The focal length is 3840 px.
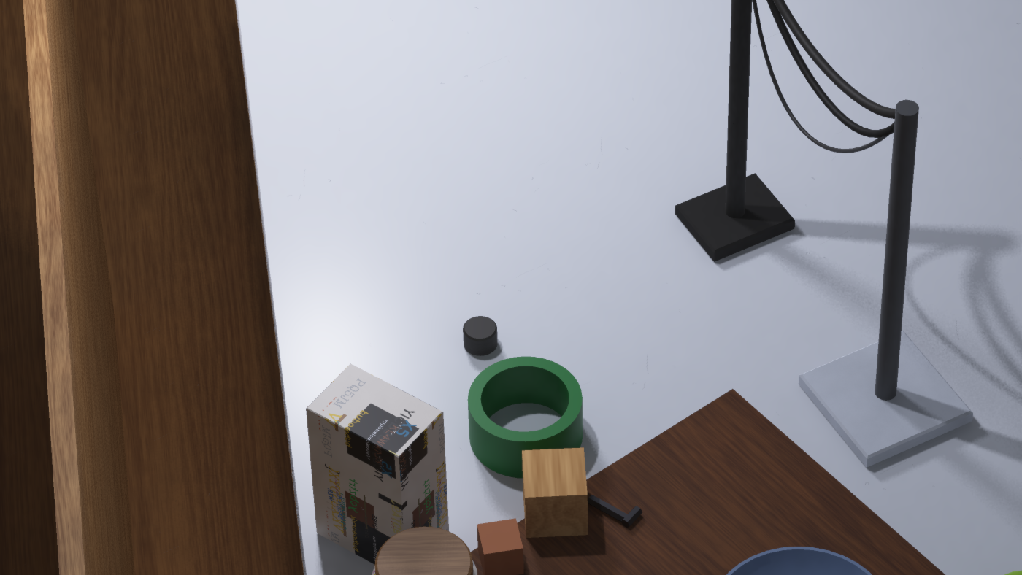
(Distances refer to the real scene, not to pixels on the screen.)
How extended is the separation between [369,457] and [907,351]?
0.528m

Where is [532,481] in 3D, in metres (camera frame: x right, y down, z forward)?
(0.018, 0.163, 3.228)

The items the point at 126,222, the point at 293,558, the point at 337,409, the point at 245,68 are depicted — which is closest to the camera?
the point at 337,409

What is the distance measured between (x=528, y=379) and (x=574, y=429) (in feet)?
0.244

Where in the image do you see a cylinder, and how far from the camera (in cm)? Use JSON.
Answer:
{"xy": [479, 336], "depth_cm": 338.6}

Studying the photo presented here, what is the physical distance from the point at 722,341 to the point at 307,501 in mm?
404

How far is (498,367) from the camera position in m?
3.325

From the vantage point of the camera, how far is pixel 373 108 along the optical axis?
11.882ft

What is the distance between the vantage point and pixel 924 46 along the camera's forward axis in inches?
144.32

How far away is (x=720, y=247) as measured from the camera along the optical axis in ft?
11.371

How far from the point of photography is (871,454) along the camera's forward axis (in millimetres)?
3292

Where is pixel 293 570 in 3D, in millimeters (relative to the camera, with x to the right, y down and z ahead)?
(-242, 316, 4289)

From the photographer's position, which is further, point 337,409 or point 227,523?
point 227,523

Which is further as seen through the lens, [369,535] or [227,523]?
[227,523]

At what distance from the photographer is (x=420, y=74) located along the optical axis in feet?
11.982

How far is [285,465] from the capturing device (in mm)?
4395

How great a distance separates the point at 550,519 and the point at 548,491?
0.098 ft

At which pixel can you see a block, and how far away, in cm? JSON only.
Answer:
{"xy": [555, 492], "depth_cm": 321.9}

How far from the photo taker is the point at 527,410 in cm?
335.4
